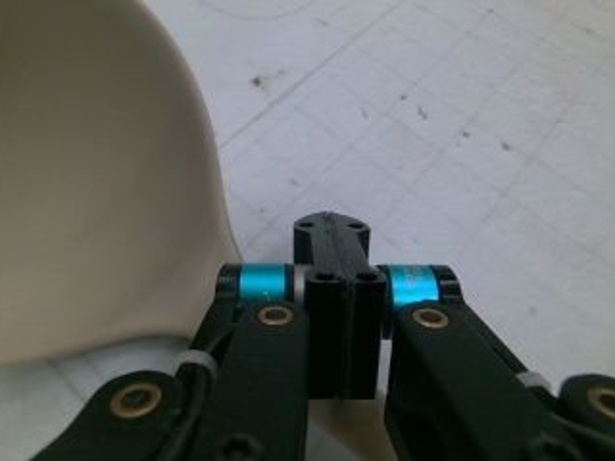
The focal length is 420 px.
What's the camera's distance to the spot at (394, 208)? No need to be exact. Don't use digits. five inches
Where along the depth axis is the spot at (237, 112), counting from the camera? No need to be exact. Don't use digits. five inches
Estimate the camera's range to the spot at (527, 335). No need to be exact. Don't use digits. five inches
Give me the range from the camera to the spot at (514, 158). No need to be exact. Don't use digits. six inches
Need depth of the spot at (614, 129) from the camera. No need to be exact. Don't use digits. six inches
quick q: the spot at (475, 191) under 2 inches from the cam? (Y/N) N
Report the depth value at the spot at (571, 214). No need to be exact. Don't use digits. five inches
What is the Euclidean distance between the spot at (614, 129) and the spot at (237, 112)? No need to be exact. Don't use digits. five inches
